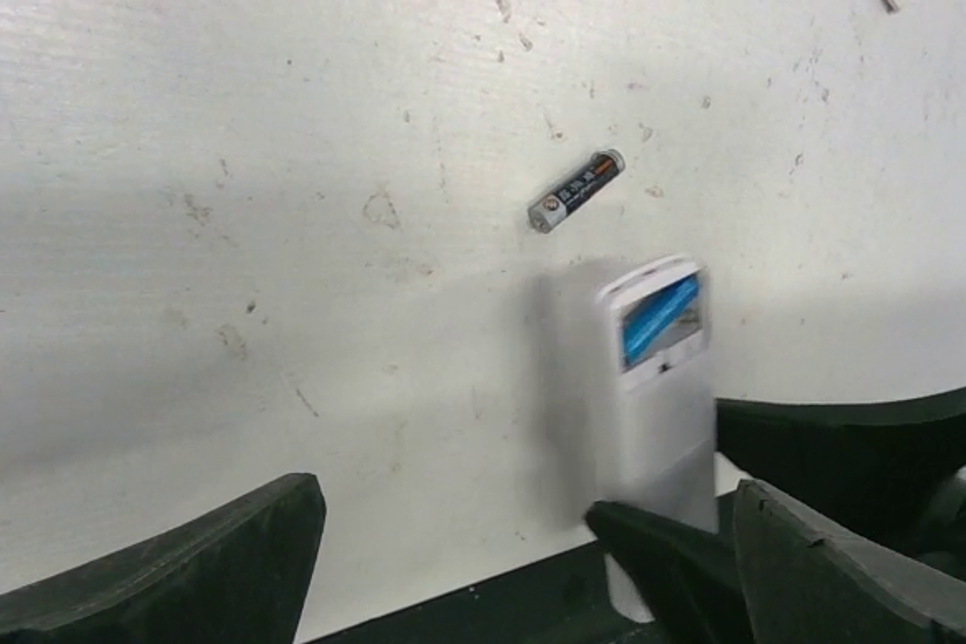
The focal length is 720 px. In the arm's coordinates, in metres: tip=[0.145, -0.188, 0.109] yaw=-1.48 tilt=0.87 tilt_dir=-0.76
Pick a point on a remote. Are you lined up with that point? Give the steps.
Remote: at (661, 417)
Where the gripper would land if lowered vertically: (317, 374)
Gap right in the picture ≈ 0.094 m
Gap up in the picture ≈ -0.021 m
Picture right, in the arm's axes = (cos(yaw), sin(yaw)) = (cos(-1.48), sin(-1.48)) = (0.091, -0.996)
Picture up, in the arm's axes = (-sin(yaw), cos(yaw)) = (0.996, 0.091)
Move = gap right × picture right + gap up × picture up = 0.094 × (0.091, -0.996) + (-0.021) × (0.996, 0.091) = (-0.012, -0.096) m
New position = tip + move = (0.145, -0.188) + (-0.012, -0.096) = (0.133, -0.284) m
Distance to move = √((-0.012)² + (-0.096)²) = 0.097 m
Lined up (within 0.02 m)? 0.097 ≥ 0.02, so no
